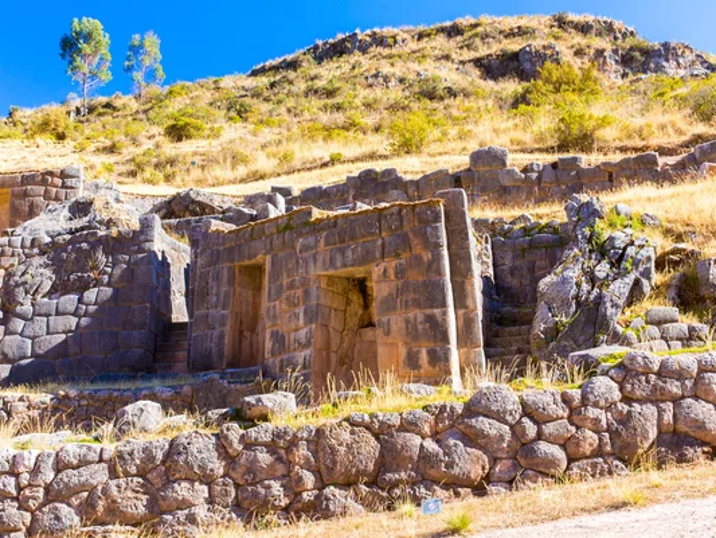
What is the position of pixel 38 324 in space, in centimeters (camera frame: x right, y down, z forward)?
(-572, 100, 1495)

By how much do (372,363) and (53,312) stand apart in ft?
21.6

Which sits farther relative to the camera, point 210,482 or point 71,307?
point 71,307

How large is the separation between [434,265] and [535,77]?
42842 millimetres

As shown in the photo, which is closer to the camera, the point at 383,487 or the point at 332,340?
the point at 383,487

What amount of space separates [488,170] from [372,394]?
15381 mm

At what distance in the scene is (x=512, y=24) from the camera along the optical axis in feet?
195

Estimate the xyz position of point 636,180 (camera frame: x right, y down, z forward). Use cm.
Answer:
(686, -217, 2090)

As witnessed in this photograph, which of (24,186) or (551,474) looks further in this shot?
(24,186)

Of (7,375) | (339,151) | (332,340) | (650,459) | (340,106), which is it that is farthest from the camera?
(340,106)

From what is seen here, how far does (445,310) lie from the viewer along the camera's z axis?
10616 mm

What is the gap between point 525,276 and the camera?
47.3 ft

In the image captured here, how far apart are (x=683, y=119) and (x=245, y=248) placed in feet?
61.5

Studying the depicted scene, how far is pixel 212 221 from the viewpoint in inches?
561

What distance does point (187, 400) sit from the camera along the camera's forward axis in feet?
38.5

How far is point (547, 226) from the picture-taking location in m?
14.8

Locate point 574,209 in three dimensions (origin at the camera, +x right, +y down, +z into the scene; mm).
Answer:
(3426, -947, 13409)

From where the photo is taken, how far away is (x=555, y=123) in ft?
94.5

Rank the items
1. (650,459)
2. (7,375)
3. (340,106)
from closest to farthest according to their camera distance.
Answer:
(650,459)
(7,375)
(340,106)

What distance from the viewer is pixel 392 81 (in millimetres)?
53425

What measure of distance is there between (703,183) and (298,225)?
985 cm

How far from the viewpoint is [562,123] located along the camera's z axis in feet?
87.3

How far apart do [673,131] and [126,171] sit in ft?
67.8
